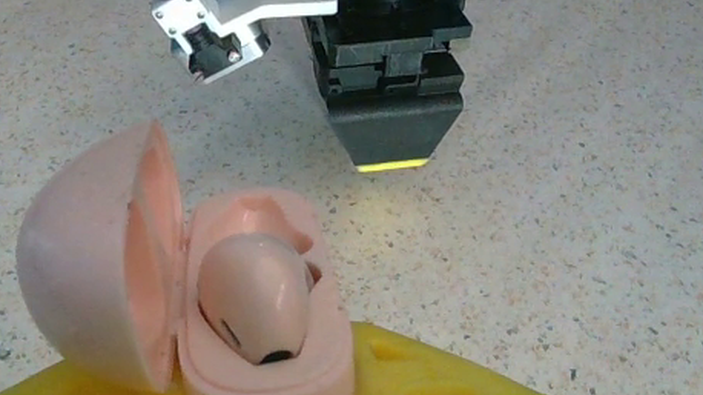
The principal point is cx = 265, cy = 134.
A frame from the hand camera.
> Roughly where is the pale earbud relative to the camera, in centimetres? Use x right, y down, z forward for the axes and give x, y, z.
-0.1, 1.6, 6.6
